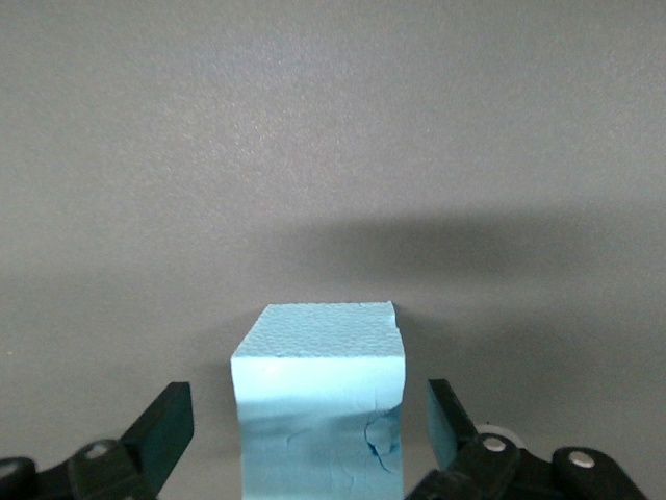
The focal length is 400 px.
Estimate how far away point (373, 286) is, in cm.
18.3
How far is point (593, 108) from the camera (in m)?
0.165
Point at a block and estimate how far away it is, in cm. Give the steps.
Location: (317, 369)
Opposite edges: (236, 401), (401, 401)
Size in the image = 401 − 236 = 165 px
Actual size ≈ 5.2 cm
Distance from the camera = focal length × actual size ÷ size in the image = 400 × 5.2 ÷ 165 = 12.6 cm
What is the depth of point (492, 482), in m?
0.089
